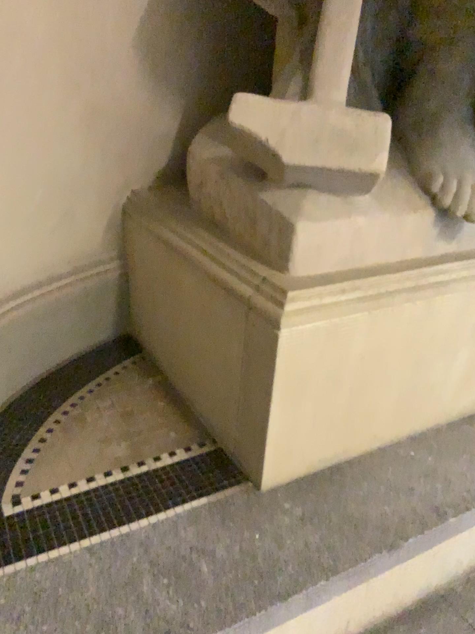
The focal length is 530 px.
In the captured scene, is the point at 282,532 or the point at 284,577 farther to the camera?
the point at 282,532

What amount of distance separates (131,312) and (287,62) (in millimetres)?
966

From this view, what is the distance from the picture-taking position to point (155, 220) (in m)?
1.63

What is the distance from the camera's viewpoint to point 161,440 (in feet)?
4.71

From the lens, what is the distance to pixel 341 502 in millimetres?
1269

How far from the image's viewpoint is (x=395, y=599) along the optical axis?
150cm

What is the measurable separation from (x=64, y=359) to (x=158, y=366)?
12.3 inches

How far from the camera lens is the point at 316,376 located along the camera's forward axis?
122 cm

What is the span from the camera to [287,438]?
4.14 ft

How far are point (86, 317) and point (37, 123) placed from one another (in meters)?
0.63

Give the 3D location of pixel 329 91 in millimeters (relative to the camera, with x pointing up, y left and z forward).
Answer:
(485, -197, 1155)

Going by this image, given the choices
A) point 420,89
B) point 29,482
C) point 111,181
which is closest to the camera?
point 29,482

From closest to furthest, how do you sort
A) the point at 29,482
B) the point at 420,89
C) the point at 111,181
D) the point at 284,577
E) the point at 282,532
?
the point at 284,577 < the point at 282,532 < the point at 29,482 < the point at 420,89 < the point at 111,181

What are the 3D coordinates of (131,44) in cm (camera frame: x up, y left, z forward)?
(84, 33, 165)

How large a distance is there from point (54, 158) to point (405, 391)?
47.1 inches

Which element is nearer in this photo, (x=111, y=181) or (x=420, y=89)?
(x=420, y=89)

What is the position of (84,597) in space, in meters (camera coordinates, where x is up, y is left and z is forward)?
(-0.53, 0.29, 1.01)

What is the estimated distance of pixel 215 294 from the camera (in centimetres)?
132

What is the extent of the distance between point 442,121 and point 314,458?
90 centimetres

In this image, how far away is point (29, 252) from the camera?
61.9 inches

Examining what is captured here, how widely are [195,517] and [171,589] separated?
19cm

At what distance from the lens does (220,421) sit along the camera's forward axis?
1.41 m

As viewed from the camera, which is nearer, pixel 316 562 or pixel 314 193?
pixel 316 562
